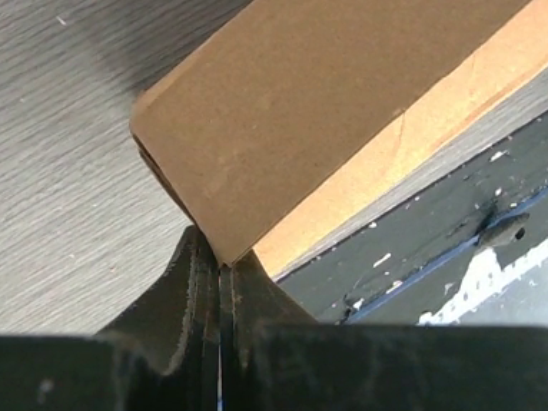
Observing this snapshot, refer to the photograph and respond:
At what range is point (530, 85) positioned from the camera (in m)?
0.327

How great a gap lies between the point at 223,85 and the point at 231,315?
59 millimetres

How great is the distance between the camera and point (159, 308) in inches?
3.49

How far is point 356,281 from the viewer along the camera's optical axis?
34.2 centimetres

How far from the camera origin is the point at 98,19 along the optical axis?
0.648 ft

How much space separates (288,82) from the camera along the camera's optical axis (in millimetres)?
121

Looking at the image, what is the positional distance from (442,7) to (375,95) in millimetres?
24

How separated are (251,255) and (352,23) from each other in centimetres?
5.5

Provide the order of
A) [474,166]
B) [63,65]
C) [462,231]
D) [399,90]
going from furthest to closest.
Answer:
[462,231]
[474,166]
[63,65]
[399,90]

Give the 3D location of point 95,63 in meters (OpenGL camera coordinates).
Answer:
(-0.068, 0.054, -0.205)

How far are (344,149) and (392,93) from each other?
0.015 metres

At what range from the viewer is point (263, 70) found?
12.4 cm

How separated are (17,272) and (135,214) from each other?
5.6 centimetres

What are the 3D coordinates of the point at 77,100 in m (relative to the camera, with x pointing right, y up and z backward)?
(-0.076, 0.040, -0.210)

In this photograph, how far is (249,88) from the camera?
0.124 metres

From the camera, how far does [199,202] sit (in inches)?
4.71

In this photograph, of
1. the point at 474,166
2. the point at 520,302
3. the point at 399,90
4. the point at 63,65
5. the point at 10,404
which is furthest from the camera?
the point at 520,302

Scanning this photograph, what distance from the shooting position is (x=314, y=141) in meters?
0.115

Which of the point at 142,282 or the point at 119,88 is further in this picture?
the point at 142,282

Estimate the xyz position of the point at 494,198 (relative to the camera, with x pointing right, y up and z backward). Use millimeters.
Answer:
(138, 5, -365)

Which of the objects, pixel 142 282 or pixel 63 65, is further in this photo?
pixel 142 282

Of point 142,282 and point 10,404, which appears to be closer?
point 10,404

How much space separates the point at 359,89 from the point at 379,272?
0.246 meters
